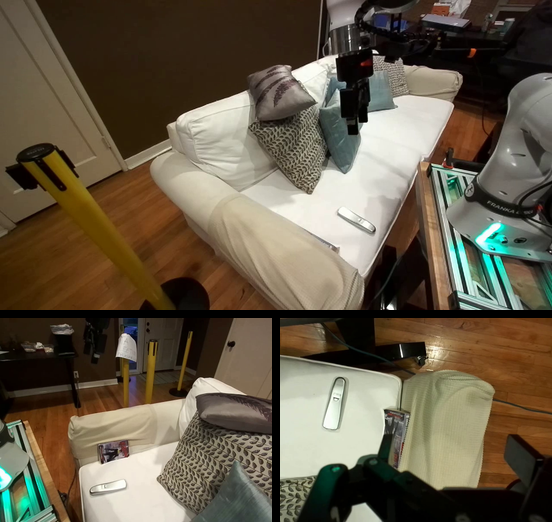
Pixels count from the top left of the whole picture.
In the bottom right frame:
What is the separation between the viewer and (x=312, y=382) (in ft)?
2.14

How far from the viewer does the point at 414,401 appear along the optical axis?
63.7 cm

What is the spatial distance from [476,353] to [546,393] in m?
0.56

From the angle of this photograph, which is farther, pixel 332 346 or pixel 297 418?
pixel 332 346

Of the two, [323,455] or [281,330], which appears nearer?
[323,455]

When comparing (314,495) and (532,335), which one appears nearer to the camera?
(314,495)

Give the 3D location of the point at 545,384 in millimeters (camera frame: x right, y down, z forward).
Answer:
(863, -239, 1417)

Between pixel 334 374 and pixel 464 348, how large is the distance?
90.8 cm

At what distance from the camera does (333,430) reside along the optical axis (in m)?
0.68

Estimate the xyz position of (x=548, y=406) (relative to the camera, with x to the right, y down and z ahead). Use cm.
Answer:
(89.1, -9.0, 143.1)

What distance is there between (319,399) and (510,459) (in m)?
0.64

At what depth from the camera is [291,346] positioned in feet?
3.63

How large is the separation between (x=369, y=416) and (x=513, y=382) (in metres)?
1.07

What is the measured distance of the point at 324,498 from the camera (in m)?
0.09

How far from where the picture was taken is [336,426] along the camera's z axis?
26.39 inches

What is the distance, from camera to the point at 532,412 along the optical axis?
1.41 metres

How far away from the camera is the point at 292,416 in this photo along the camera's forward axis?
64.9 cm
